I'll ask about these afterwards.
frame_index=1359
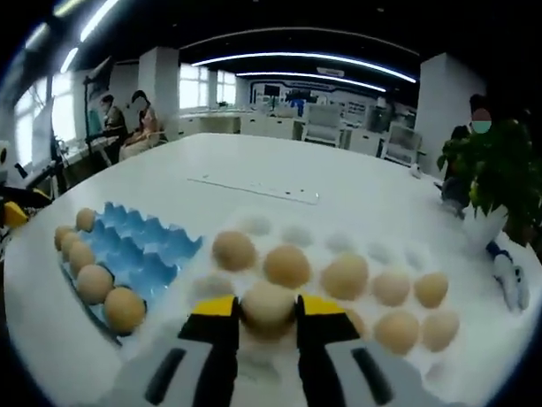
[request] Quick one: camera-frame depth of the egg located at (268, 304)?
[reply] 0.10 m
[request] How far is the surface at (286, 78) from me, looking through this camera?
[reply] 5.46 m
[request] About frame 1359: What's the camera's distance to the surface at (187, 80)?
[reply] 4.12 m
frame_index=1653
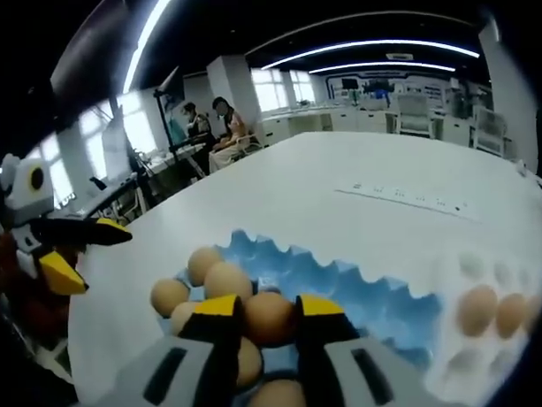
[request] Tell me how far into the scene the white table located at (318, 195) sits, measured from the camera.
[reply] 0.33 m
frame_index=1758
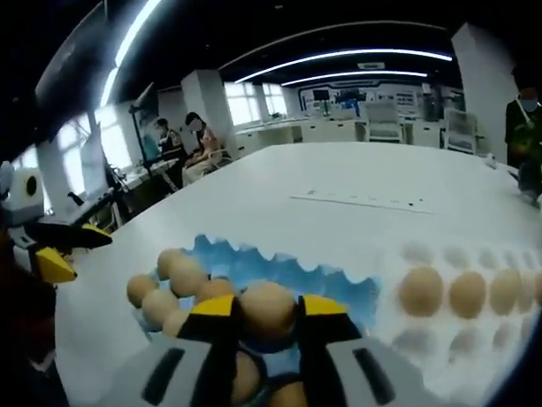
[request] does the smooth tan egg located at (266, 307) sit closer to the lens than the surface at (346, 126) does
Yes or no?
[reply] yes
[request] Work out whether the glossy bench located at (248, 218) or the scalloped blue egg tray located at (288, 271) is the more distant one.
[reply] the glossy bench
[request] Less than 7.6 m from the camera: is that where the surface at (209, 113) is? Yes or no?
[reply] yes
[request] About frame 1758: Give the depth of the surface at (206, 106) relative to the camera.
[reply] 3.48 m
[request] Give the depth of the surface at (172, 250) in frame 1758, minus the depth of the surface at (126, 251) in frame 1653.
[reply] -0.10 m
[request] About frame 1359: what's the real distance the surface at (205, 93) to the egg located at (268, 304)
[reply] 6.49 m
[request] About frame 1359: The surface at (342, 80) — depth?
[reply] 4.85 m
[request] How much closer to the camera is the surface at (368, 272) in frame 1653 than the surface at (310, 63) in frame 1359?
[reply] 4.38 m
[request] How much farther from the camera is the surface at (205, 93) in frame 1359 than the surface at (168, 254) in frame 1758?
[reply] 4.83 m
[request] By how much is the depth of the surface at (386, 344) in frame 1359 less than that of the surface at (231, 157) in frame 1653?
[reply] 2.01 m
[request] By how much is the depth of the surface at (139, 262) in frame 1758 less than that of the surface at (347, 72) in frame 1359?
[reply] 4.25 m
